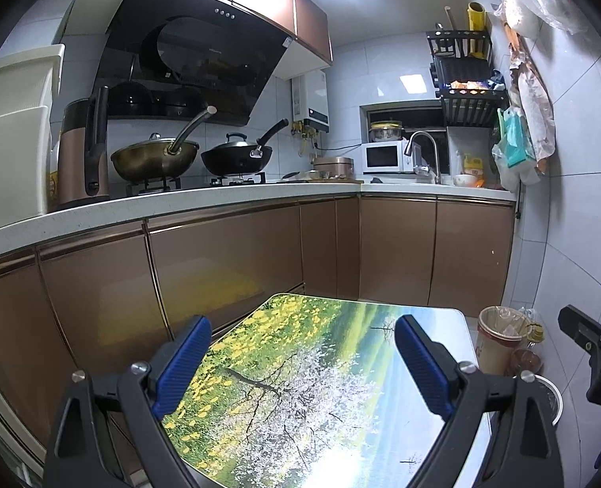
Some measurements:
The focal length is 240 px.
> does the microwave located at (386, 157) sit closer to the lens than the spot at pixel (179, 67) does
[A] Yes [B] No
B
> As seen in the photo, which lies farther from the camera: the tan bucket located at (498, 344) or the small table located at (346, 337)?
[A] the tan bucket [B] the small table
A
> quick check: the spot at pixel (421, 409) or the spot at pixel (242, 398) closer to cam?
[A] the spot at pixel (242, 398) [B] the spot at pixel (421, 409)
B
